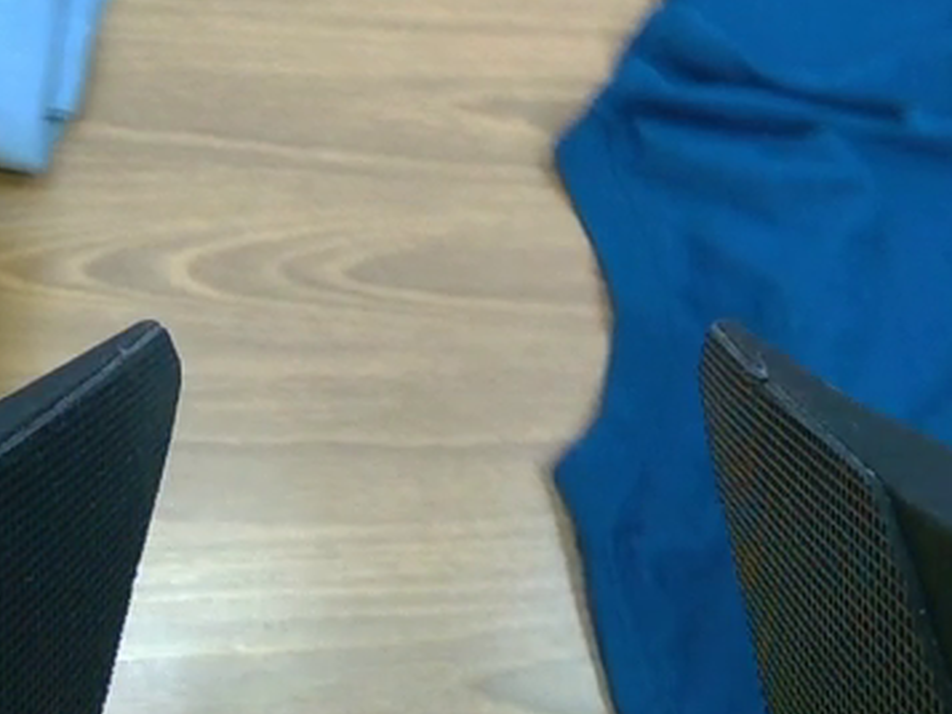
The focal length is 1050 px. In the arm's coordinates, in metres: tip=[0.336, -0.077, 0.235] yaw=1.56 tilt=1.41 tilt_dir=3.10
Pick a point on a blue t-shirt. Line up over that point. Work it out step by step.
Blue t-shirt: at (945, 190)
Spot straight below the gripper: (324, 611)
Gap right in the image ~ 0.258 m
Gap up in the image ~ 0.182 m
Image right, in the arm's axes = (cos(yaw), sin(yaw)) = (cos(1.56), sin(1.56)) = (0.011, 1.000)
Image up, in the arm's axes = (-sin(yaw), cos(yaw)) = (-1.000, 0.011)
Move = gap right * image right + gap up * image up = 0.258 * (0.011, 1.000) + 0.182 * (-1.000, 0.011) = (-0.179, 0.260) m
Target = tip + move = (0.336, -0.077) + (-0.179, 0.260) = (0.157, 0.183) m
Length of the move = sqrt((-0.179)**2 + 0.260**2) = 0.316 m
Lined up already (within 0.02 m)? 0.316 >= 0.02, so no
